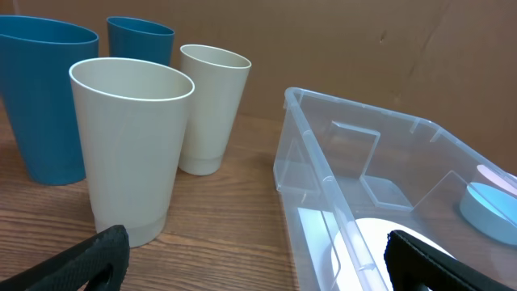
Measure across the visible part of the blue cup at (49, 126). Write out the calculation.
Physical size ≈ 18.0 cm
Opposite edges: (49, 19), (49, 184)
Apparent size = 184 − 19 = 165 px
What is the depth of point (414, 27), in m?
0.54
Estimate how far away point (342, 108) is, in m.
0.42
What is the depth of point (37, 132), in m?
0.26
